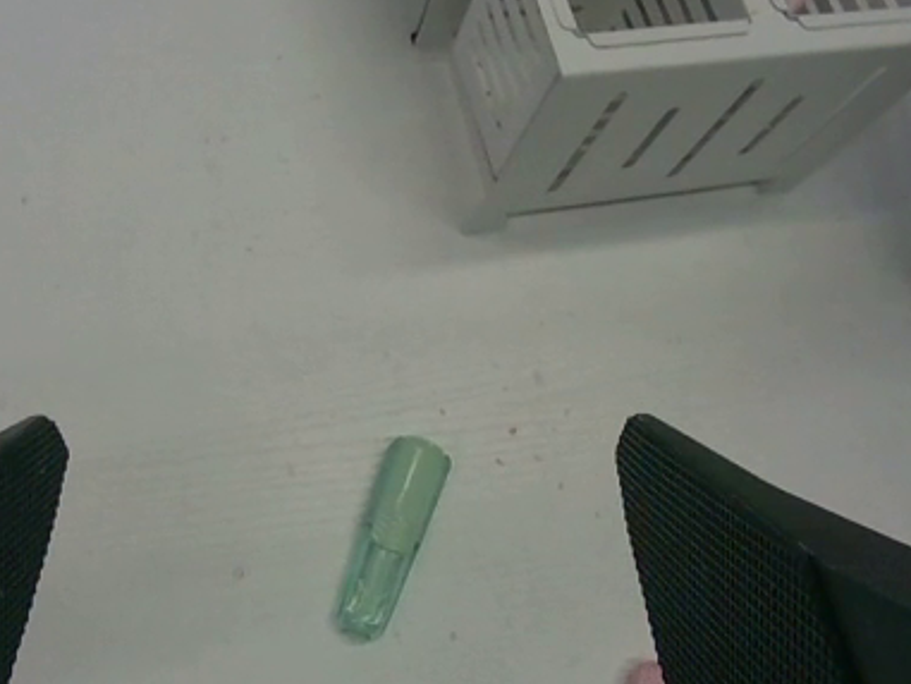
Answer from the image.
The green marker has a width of 2.4 centimetres.
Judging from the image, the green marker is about 8.5 centimetres long.
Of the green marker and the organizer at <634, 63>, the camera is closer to the organizer.
